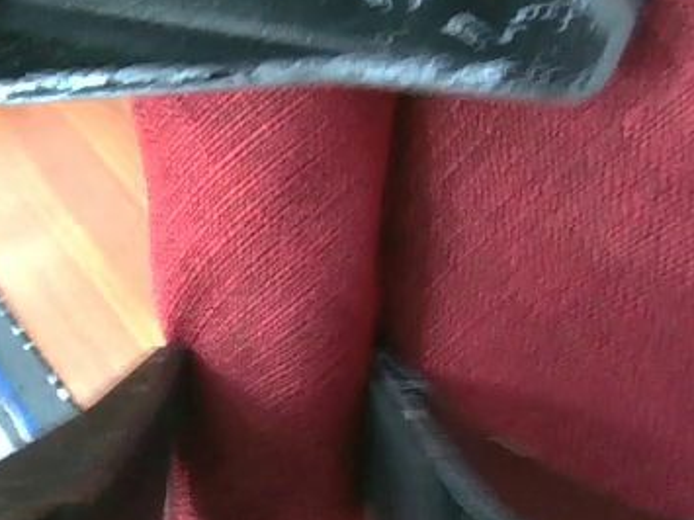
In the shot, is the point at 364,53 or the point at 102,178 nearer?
the point at 364,53

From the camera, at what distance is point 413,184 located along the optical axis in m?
0.123

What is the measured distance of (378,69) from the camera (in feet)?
0.278

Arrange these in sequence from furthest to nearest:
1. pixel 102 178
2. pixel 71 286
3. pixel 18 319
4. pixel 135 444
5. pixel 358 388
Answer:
pixel 18 319 → pixel 71 286 → pixel 102 178 → pixel 358 388 → pixel 135 444

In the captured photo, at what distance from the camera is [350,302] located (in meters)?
0.122

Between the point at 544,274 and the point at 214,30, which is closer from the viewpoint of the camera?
the point at 214,30

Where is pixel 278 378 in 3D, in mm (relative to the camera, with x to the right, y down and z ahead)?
(-11, 19, 121)

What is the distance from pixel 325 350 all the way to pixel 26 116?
14.4cm

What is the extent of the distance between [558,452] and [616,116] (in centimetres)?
5.8

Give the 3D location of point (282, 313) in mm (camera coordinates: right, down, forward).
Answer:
(-10, 8, 118)

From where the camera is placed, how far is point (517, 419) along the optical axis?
5.20 inches

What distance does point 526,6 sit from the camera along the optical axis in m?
0.079

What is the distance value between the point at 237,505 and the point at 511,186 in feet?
0.226

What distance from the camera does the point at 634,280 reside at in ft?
0.352

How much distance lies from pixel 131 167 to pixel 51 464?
0.114 m

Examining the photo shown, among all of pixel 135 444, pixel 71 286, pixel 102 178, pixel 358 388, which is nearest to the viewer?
pixel 135 444

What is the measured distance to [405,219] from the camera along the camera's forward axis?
12.7 cm

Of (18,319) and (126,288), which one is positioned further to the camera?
(18,319)

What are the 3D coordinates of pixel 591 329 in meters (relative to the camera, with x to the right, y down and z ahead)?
(0.035, 0.010, 0.115)

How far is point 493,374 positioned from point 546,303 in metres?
0.018

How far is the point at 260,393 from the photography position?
0.400ft

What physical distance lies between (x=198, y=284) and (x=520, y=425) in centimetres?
5.9

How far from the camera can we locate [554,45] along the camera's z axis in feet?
0.268
